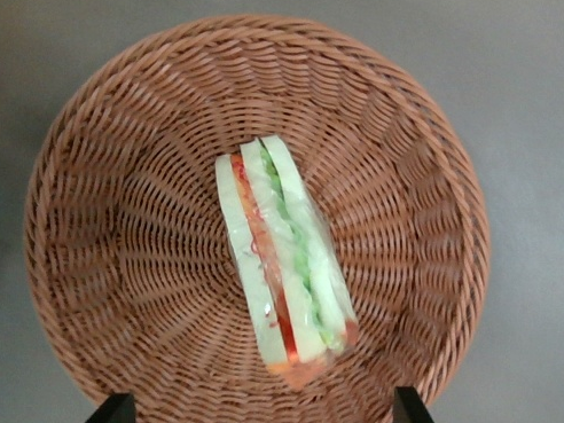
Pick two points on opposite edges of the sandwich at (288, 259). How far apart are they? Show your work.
Actual size ~ 5.2 cm
Edge pixels: (238, 274), (332, 247)
Size in the image = sqrt((332 - 238)**2 + (274 - 247)**2) = 98 px
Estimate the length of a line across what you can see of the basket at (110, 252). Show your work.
Actual size ~ 29.3 cm
Edge pixels: (79, 387), (432, 101)
Size in the image = sqrt((432 - 79)**2 + (387 - 101)**2) = 454 px
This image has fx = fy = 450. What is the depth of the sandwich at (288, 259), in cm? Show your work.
Distance from the camera = focal length * actual size / size in the image = 450 * 5.2 / 98 = 23.9 cm
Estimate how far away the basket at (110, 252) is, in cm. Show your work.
Distance from the camera = focal length * actual size / size in the image = 450 * 29.3 / 454 = 29.0 cm
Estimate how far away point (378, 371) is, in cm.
31.6
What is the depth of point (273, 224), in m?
0.242
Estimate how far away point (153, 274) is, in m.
0.323
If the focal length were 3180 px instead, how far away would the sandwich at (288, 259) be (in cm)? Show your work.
Distance from the camera = focal length * actual size / size in the image = 3180 * 5.2 / 98 = 168.7 cm
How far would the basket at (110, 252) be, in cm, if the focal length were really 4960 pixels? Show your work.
Distance from the camera = focal length * actual size / size in the image = 4960 * 29.3 / 454 = 320.1 cm
